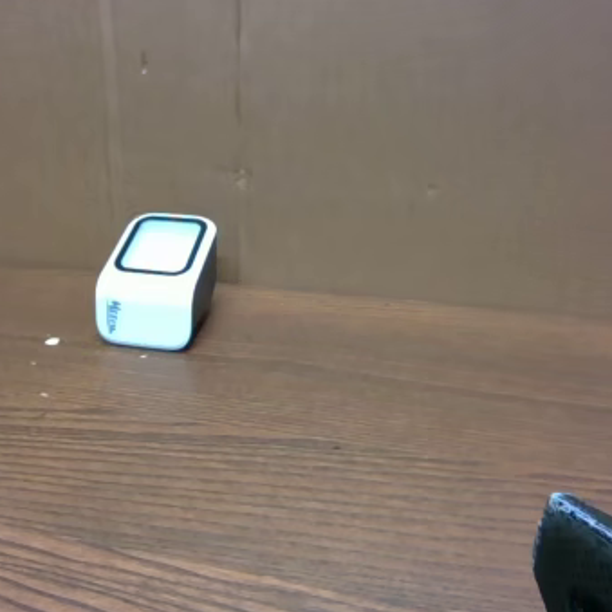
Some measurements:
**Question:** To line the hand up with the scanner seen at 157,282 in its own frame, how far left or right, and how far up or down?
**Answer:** 0.082 m to the left / 0.118 m down.

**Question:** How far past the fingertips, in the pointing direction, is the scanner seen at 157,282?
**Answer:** About 0.399 m.

